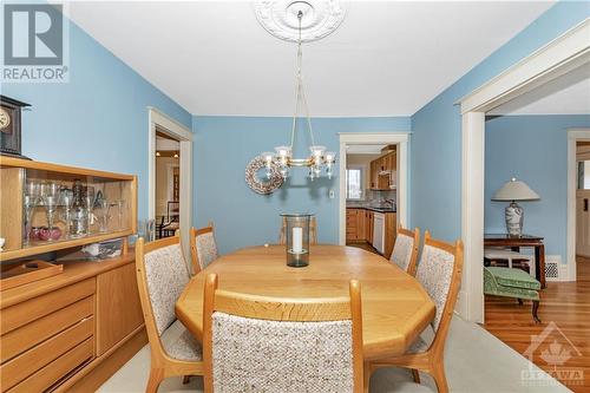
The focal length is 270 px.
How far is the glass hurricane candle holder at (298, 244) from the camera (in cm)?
182.5
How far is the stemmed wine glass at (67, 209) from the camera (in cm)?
165.8
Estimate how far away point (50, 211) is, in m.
1.520
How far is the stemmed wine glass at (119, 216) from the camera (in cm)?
201.6
